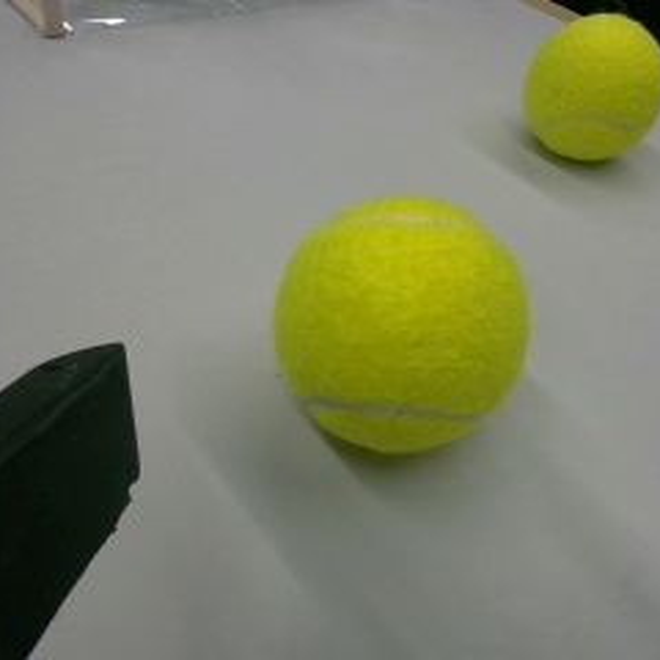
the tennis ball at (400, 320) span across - 59 millimeters
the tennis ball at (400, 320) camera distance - 125 millimeters
